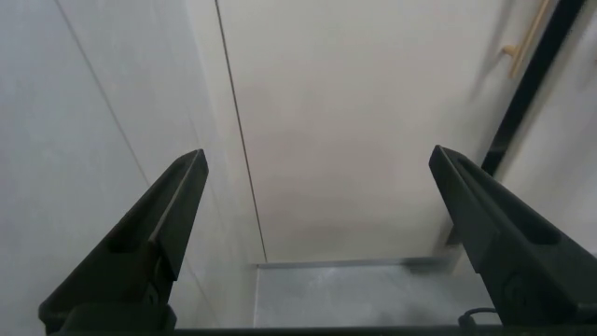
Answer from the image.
> Please tell me whether the white cabinet panel at x=354, y=140 or the point at x=262, y=77 is farther from the camera.
The white cabinet panel at x=354, y=140.
> How far does the point at x=281, y=159 lie from the point of view of this shot?
About 20.6 inches.
> Give the 3D distance separating the point at x=422, y=272 and the point at x=386, y=114.
About 19.5 inches.
> How far away does the point at x=386, y=114 sit from the point where this was shot?
About 18.5 inches.
> Estimate the distance from the camera to the point at x=392, y=70.
About 16.7 inches.
> Tell me: the point at x=234, y=137 or the point at x=362, y=48, which is nearer the camera?
The point at x=362, y=48.
